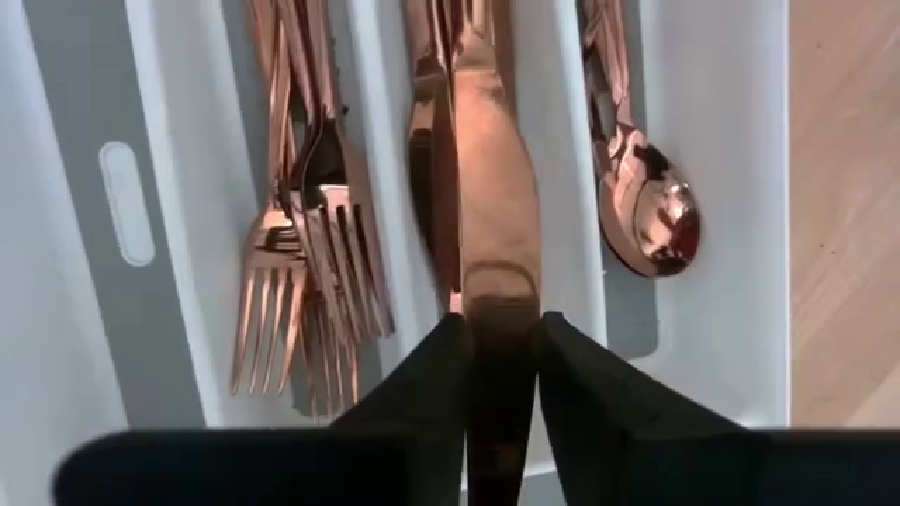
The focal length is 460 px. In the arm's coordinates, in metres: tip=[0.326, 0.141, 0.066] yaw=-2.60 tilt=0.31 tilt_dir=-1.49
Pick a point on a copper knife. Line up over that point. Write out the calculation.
Copper knife: pixel (484, 211)
Where the gripper would land: (495, 332)
Error right in the picture ≈ -0.006 m
Error up in the picture ≈ 0.029 m
Picture right, in the arm's axes = (cos(yaw), sin(yaw)) = (cos(-2.60), sin(-2.60)) = (-0.857, -0.516)
Picture up, in the arm's axes = (-sin(yaw), cos(yaw)) = (0.516, -0.857)
Move = error right * picture right + error up * picture up = -0.006 * (-0.857, -0.516) + 0.029 * (0.516, -0.857) = (0.020, -0.022) m
Target = tip + move = (0.326, 0.141) + (0.020, -0.022) = (0.346, 0.119) m
Length of the move = sqrt(0.020^2 + (-0.022)^2) = 0.030 m
Lined up before moving (within 0.02 m)? 0.030 >= 0.02, so no
